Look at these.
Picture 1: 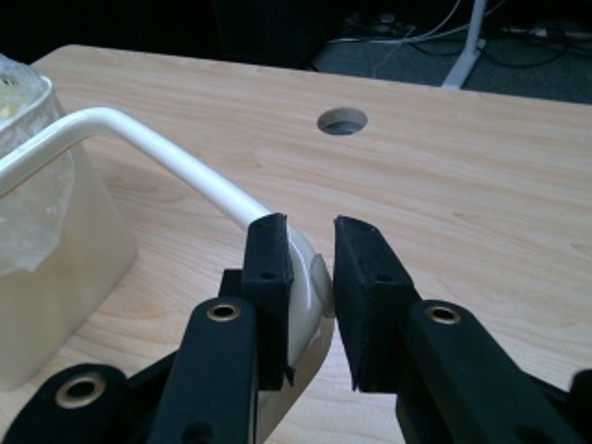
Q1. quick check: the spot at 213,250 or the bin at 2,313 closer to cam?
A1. bin at 2,313

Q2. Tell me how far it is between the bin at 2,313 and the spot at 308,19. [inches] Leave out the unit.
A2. 67.9

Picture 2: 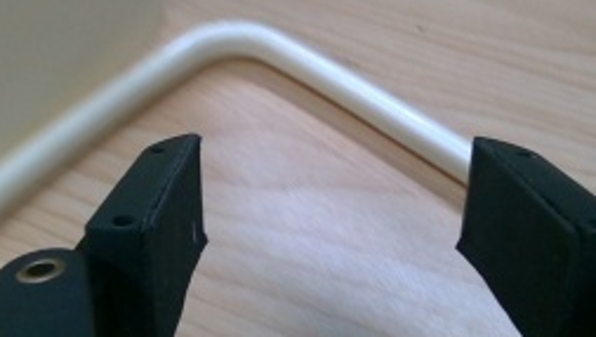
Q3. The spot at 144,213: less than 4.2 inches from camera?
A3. yes

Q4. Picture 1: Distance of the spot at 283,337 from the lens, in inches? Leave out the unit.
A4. 3.0

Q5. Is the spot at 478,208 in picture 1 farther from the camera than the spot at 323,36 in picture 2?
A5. yes

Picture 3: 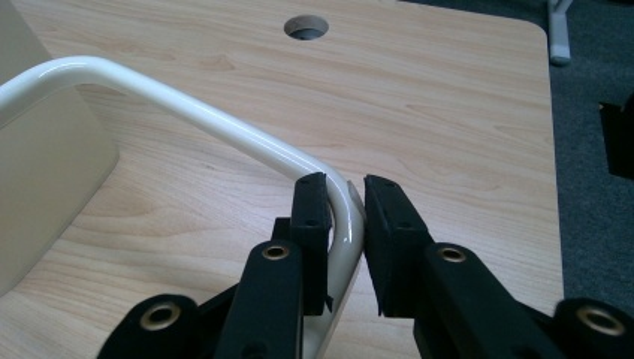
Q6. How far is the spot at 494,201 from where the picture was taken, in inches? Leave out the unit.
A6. 9.3

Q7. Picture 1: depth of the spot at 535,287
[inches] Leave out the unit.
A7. 10.3

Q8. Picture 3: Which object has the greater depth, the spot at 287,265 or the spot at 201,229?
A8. spot at 201,229

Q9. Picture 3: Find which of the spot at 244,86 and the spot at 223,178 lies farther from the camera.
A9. spot at 244,86

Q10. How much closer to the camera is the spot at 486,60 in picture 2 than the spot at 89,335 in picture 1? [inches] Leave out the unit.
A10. 3.2

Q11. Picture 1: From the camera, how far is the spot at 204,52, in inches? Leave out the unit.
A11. 63.5

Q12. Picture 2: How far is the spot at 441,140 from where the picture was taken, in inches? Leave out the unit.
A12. 6.8

